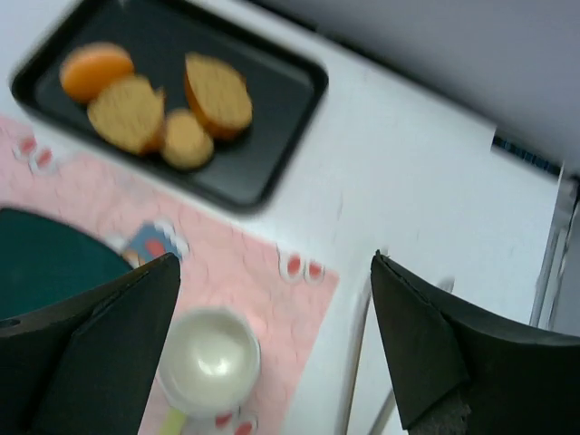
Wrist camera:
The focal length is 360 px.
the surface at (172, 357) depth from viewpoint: 278 mm
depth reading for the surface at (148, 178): 427 mm
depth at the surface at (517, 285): 459 mm
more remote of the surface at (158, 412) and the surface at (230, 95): the surface at (230, 95)
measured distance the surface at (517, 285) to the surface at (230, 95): 438 mm
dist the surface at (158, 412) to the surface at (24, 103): 386 mm
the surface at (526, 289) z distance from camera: 459 mm
